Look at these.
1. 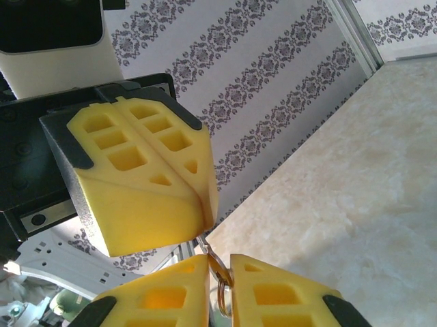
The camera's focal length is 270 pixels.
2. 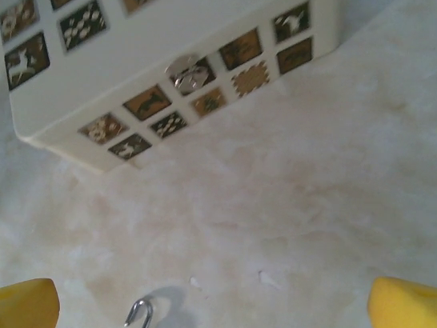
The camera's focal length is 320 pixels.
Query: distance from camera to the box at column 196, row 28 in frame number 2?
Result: 19.2 centimetres.
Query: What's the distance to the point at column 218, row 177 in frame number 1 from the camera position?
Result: 76.8 centimetres.
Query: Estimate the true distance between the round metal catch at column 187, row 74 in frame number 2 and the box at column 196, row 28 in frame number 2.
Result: 3.1 centimetres.
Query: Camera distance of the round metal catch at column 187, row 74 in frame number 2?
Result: 21.2 centimetres.
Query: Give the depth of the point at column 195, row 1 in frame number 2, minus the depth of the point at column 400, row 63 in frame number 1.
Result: -46.8 centimetres.
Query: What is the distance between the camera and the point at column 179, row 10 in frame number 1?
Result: 63.3 centimetres.
